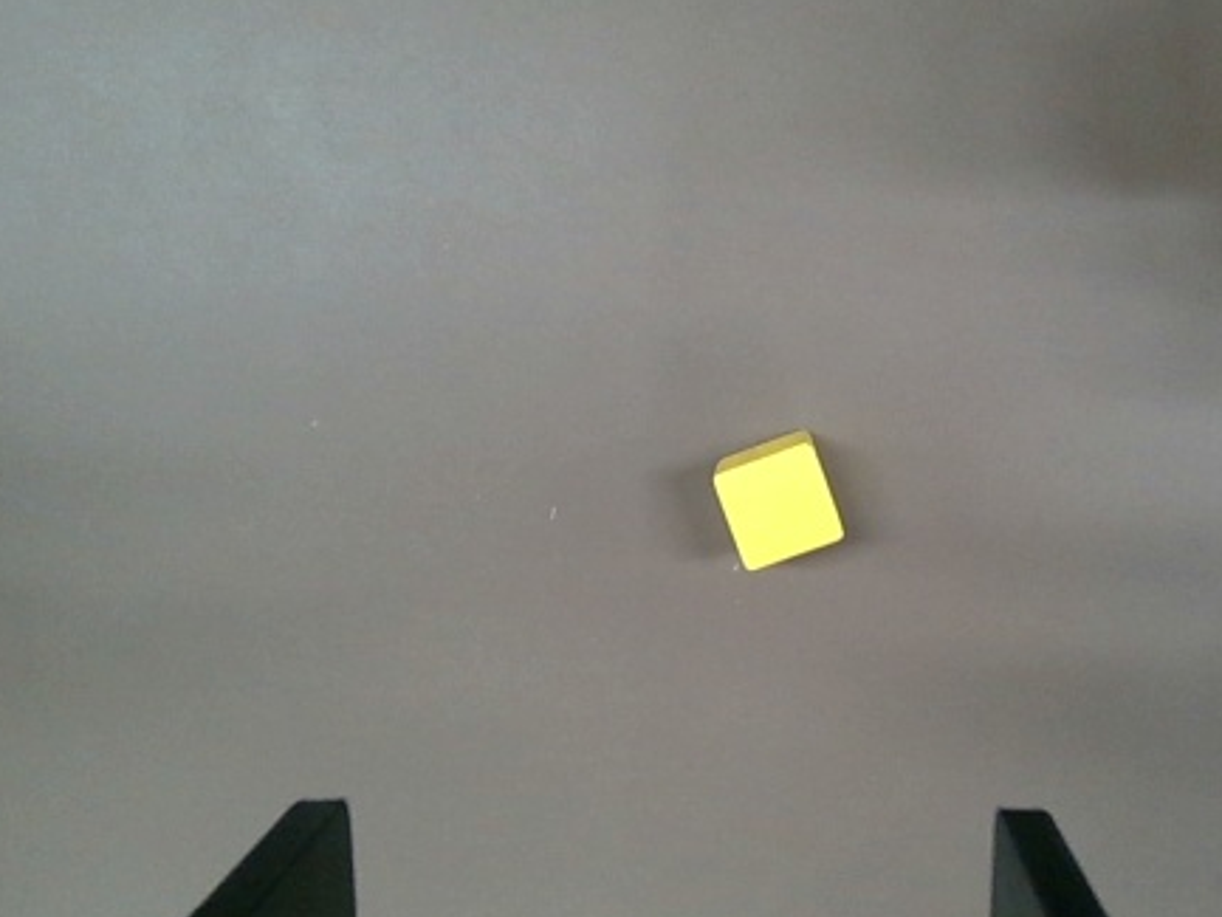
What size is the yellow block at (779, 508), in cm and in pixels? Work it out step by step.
True size ≈ 5.3 cm
Endpoints: (759, 447), (795, 554)
Size in pixels = √((795 − 759)² + (554 − 447)²) = 113 px
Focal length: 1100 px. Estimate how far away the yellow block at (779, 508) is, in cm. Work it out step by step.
Distance from the camera = focal length × true size / size in pixels = 1100 × 5.3 / 113 = 51.6 cm
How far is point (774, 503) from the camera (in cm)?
50.9
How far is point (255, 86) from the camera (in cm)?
53.7
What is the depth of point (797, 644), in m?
0.570
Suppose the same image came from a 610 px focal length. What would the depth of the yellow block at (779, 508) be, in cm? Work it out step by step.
Distance from the camera = focal length × true size / size in pixels = 610 × 5.3 / 113 = 28.6 cm
